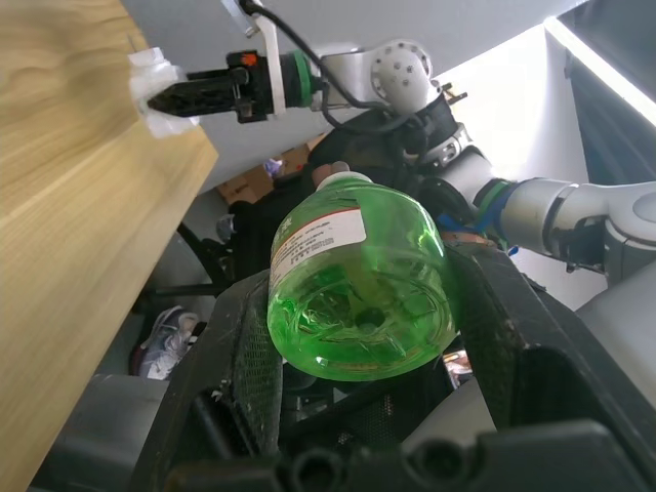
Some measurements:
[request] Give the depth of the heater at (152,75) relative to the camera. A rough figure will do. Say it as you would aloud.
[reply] Thirty-five centimetres
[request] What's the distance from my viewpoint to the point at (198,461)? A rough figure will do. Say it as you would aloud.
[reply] Six centimetres
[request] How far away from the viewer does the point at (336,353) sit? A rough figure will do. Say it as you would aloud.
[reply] Ten centimetres
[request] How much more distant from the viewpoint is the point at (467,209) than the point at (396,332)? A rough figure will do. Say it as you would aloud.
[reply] Thirty centimetres
